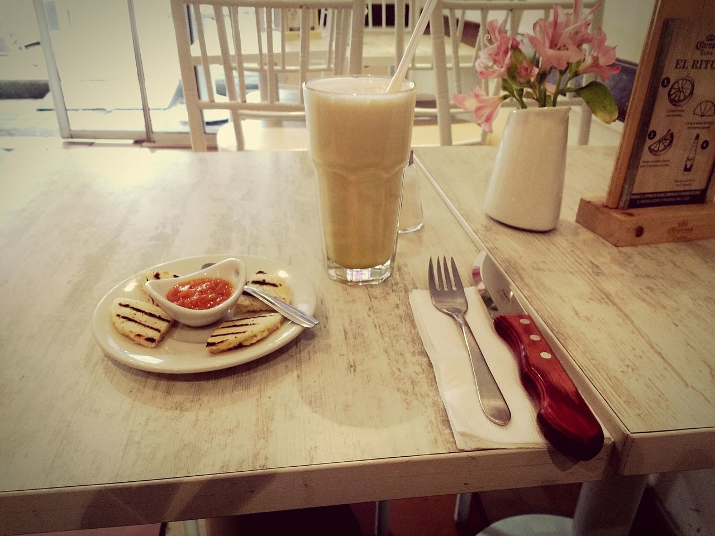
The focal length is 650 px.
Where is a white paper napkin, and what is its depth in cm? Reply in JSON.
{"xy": [462, 377], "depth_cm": 42.9}
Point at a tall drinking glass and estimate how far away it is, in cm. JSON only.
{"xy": [359, 171], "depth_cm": 52.0}
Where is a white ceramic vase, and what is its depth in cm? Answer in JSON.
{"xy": [530, 170], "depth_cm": 61.4}
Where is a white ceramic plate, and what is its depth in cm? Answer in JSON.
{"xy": [194, 339], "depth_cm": 46.1}
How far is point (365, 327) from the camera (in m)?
0.489
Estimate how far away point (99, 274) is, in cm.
55.4
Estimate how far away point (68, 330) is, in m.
0.478
